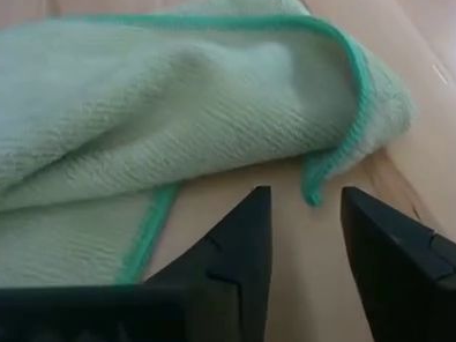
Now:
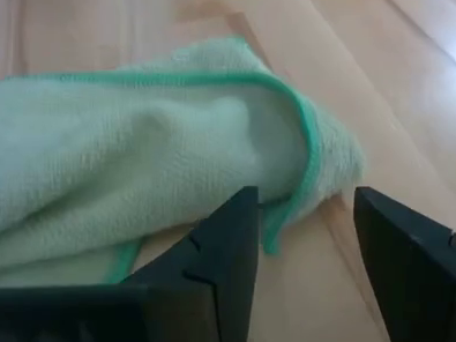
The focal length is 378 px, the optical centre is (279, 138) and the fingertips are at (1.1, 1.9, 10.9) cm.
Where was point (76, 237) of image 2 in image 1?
[114, 178]
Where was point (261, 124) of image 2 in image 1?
[307, 69]
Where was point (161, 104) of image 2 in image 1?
[200, 46]
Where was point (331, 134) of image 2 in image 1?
[384, 82]
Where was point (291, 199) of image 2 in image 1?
[337, 149]
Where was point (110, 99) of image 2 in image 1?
[147, 41]
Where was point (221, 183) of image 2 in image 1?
[263, 128]
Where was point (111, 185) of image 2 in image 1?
[149, 126]
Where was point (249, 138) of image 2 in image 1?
[294, 82]
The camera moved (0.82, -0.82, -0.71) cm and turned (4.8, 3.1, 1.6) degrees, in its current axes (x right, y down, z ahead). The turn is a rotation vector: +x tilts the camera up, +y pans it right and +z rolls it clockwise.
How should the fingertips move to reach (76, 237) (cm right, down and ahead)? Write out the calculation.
Match in image 1: (114, 178)
Lens distortion: small
Corrected for the turn = (114, 178) rotated by (-4.8, -3.1, -1.6) degrees = (88, 217)
Disparity in y = 217 - 237 = -20 px
Pixels from centre = 217 - 138 = 79 px
Depth = (focal length * move down - pixels from centre * move ahead) / disparity = (378 * (-0.82) - 79 * (-0.71)) / (-20) = (-309.96 - (-56.09)) / (-20) = -253.87 / (-20) = 12.7 cm
Right of the camera = (x - centre x) * depth / focal length = (76 - 279) * 12.7 / 378 = -6.8 cm
Down from the camera = (y - centre y) * depth / focal length = (237 - 138) * 12.7 / 378 = 3.3 cm
From the fingertips = (right, down, depth) - fingertips = (-6.8, 3.3, 12.7) - (1.1, 1.9, 10.9) = (-7.9, 1.4, 1.8) cm
Between the fingers? no
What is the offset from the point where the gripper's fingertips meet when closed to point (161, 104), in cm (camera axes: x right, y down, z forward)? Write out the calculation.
Match in image 1: (200, 46)
Lens distortion: small
Corrected for the turn = (200, 46) rotated by (-4.8, -3.1, -1.6) degrees = (178, 80)
Disparity in y = 80 - 104 = -24 px
Pixels from centre = 80 - 138 = -58 px
Depth = (focal length * move down - pixels from centre * move ahead) / disparity = (378 * (-0.82) - (-58) * (-0.71)) / (-24) = (-309.96 - 41.18) / (-24) = -351.14 / (-24) = 14.6 cm
Right of the camera = (x - centre x) * depth / focal length = (161 - 279) * 14.6 / 378 = -4.6 cm
Down from the camera = (y - centre y) * depth / focal length = (104 - 138) * 14.6 / 378 = -1.3 cm
From the fingertips = (right, down, depth) - fingertips = (-4.6, -1.3, 14.6) - (1.1, 1.9, 10.9) = (-5.7, -3.2, 3.7) cm
Between the fingers? no
